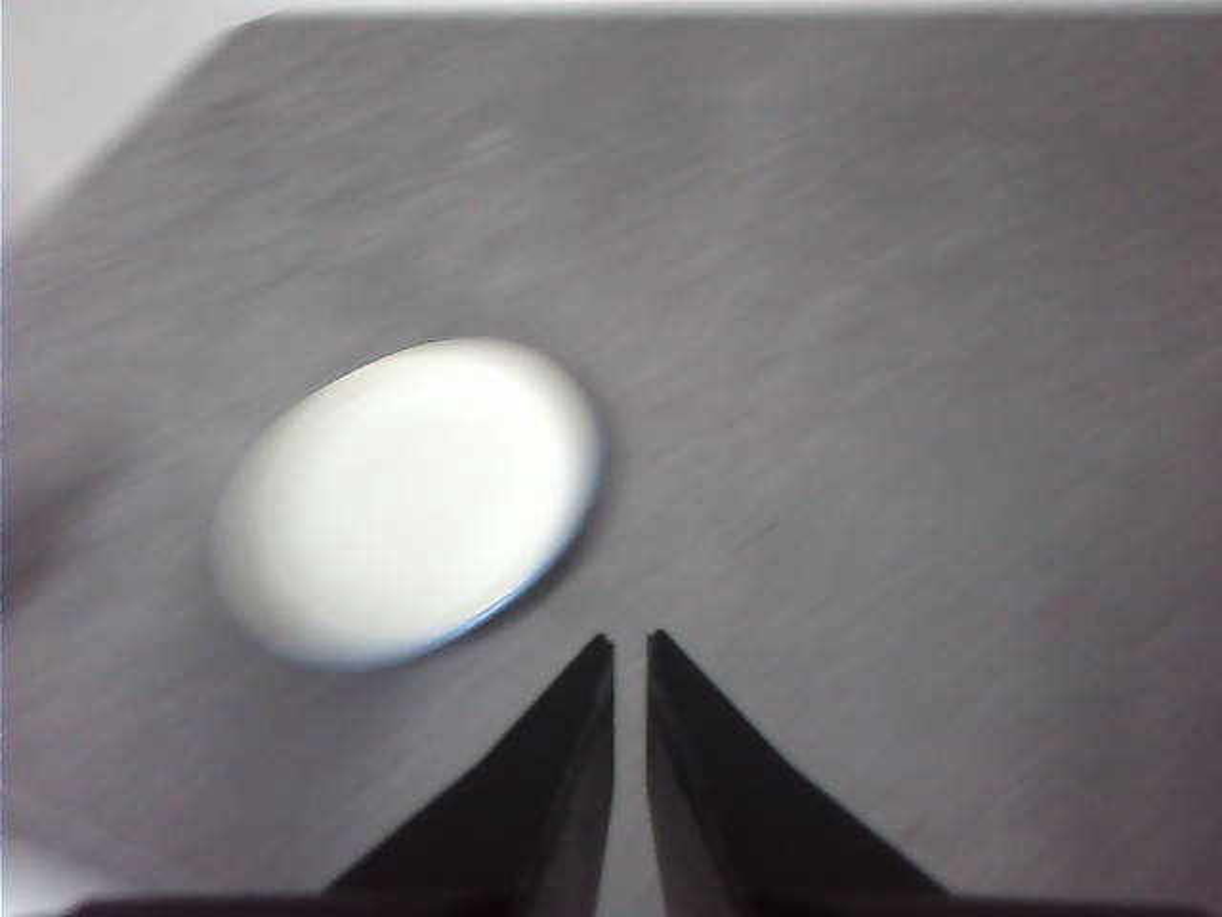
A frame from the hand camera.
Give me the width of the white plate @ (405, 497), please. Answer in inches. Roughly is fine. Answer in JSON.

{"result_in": 10}

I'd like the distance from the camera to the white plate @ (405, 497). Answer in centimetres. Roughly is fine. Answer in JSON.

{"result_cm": 53}

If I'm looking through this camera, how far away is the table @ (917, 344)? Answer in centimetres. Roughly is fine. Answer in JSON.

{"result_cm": 54}

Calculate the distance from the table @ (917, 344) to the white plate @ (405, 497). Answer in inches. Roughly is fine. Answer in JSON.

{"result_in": 13}

